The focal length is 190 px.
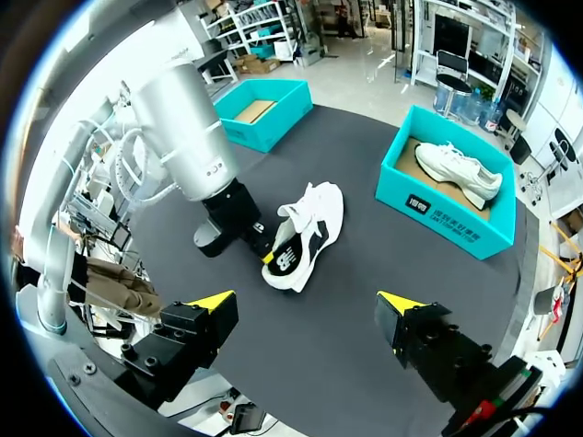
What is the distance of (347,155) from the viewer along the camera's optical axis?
1.855 feet

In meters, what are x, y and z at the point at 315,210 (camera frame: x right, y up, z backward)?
(0.054, 0.019, -0.434)

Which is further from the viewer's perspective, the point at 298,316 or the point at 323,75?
the point at 323,75

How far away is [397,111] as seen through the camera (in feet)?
5.329

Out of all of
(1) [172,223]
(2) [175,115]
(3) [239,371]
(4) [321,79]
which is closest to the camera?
(2) [175,115]

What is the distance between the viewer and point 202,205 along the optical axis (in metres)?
0.651

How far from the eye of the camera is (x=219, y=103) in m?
0.737

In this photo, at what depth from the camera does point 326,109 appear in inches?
27.25

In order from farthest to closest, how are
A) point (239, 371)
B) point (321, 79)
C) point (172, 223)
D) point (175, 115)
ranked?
point (321, 79) > point (172, 223) > point (239, 371) > point (175, 115)

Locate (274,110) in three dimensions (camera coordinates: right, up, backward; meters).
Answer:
(-0.061, 0.357, -0.571)

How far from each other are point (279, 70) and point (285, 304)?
3672 mm

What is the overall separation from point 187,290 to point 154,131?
1.690 ft

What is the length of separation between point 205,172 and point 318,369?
0.459m

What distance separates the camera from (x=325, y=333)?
0.384 m

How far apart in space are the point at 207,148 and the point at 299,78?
297.4 cm

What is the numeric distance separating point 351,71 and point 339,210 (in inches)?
114.01

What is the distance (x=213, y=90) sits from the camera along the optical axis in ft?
3.959

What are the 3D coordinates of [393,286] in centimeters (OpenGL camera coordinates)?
(23.4, -15.7, -38.3)

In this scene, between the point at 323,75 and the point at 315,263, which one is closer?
the point at 315,263

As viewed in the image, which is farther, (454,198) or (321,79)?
(321,79)

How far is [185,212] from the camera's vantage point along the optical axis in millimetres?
666

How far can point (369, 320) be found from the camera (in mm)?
368

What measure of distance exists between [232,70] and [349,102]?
2488mm
